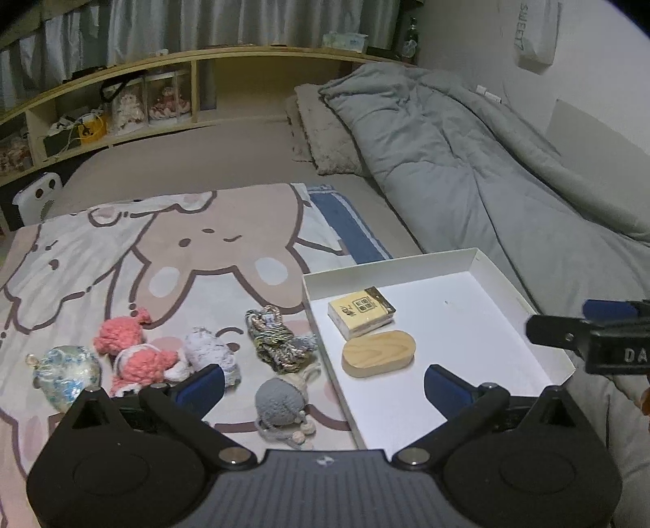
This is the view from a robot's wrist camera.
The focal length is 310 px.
**How wide do my fingers need to spread to hold the grey ball in centimeters? Number only.**
4.7

**What's the camera depth reading for the white tray in centimeters? Number only.**
43.0

**At what distance from the camera does the grey ball appear in centimeters? Number only.**
28.0

**what is distance between the white tray at (x=463, y=314) and the grey ball at (x=278, y=400)
[centimeters] Number only.**
30.6

